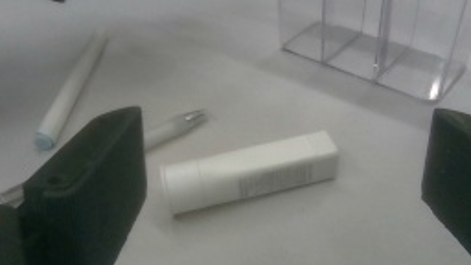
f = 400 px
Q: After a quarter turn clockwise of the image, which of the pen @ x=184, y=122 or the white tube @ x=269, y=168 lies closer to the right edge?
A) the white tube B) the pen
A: B
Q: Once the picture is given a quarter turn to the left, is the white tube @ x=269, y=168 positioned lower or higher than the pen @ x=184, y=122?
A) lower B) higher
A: B
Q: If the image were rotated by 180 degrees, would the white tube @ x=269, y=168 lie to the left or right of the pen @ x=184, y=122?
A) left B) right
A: A
